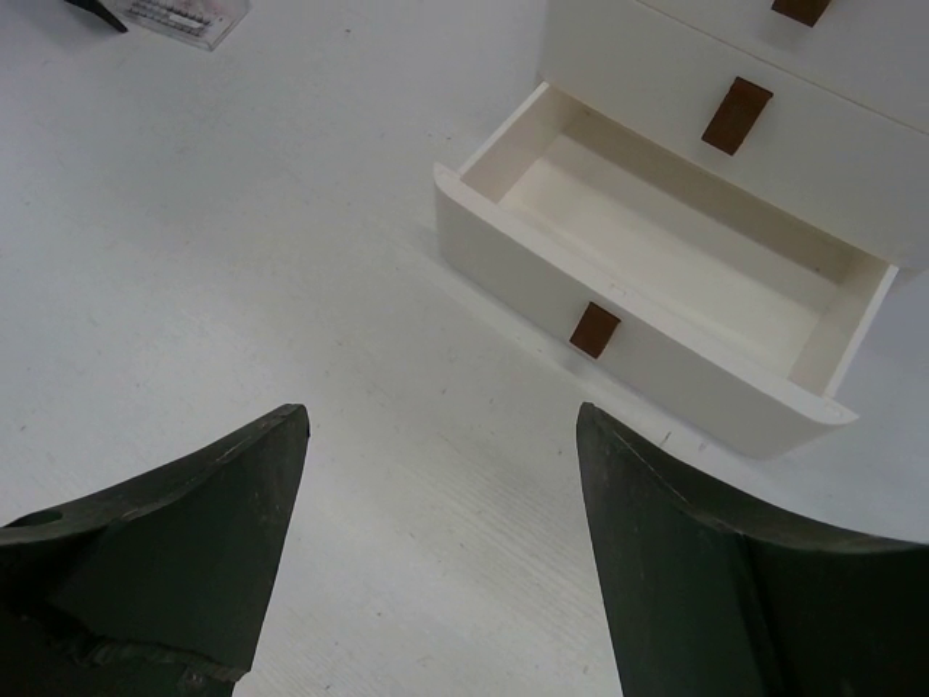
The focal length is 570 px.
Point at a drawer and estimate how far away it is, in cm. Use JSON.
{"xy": [746, 308], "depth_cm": 38.5}
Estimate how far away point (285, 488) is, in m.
0.132
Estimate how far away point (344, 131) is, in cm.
45.3
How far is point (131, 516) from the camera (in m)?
0.076
